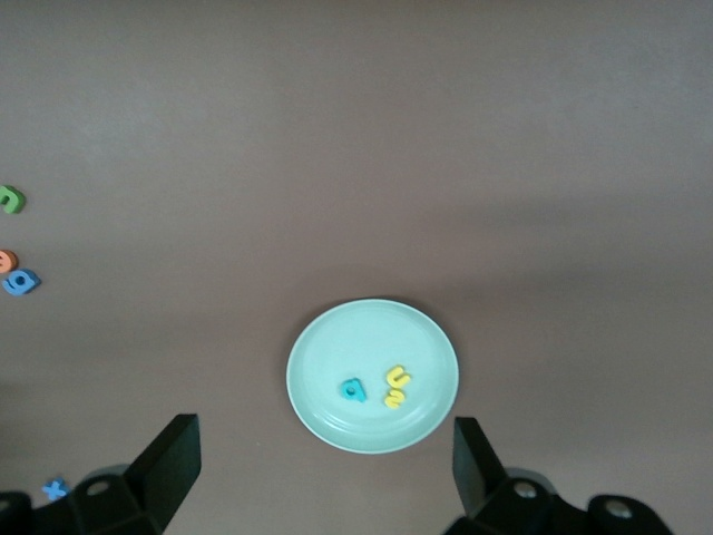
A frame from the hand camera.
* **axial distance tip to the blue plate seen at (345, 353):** 13 inches
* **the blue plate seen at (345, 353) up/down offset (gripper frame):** down 3 inches
